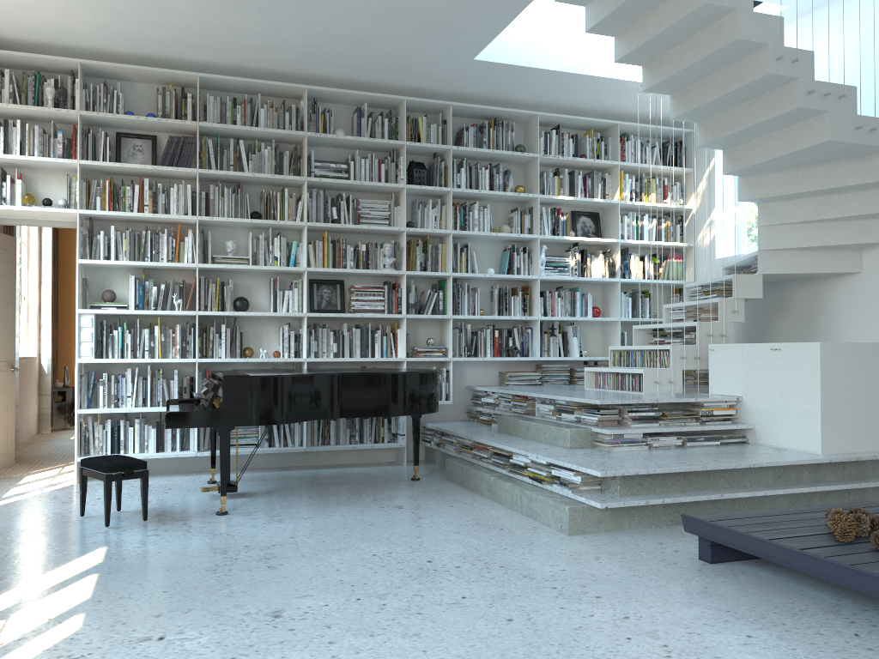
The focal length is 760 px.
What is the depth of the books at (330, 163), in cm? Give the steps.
Opposite edges: (313, 161), (346, 164)
True size: about 27.7 cm
Size in the image = sqrt((346 - 313)^2 + (164 - 161)^2) = 33 px
Distance from the camera = focal length * true size / size in the image = 760 * 27.7 / 33 = 637.9 cm
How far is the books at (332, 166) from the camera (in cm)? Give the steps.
Opposite edges: (313, 165), (347, 166)
True size: about 28.7 cm
Size in the image = sqrt((347 - 313)^2 + (166 - 165)^2) = 34 px
Distance from the camera = focal length * true size / size in the image = 760 * 28.7 / 34 = 641.5 cm
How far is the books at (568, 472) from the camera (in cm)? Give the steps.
Opposite edges: (551, 471), (581, 473)
True size: about 16.6 cm
Size in the image = sqrt((581 - 551)^2 + (473 - 471)^2) = 30 px
Distance from the camera = focal length * true size / size in the image = 760 * 16.6 / 30 = 420.5 cm
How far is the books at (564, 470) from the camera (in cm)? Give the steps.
Opposite edges: (550, 468), (582, 472)
True size: about 18.2 cm
Size in the image = sqrt((582 - 550)^2 + (472 - 468)^2) = 32 px
Distance from the camera = focal length * true size / size in the image = 760 * 18.2 / 32 = 432.2 cm
